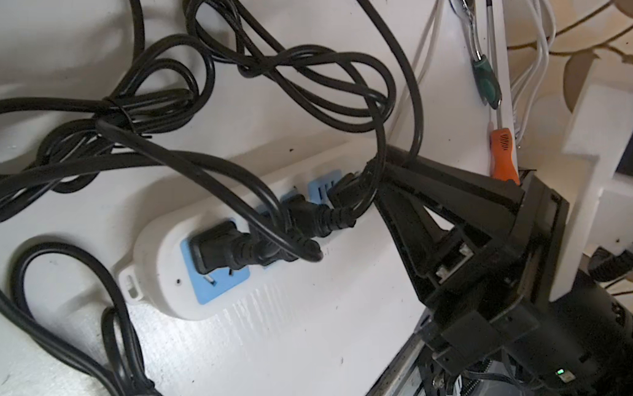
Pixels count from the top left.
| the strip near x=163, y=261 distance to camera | 19.2 cm. |
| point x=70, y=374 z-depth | 18.9 cm. |
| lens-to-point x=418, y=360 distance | 41.2 cm. |
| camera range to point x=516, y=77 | 62.0 cm. |
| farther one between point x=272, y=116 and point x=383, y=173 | Point x=272, y=116. |
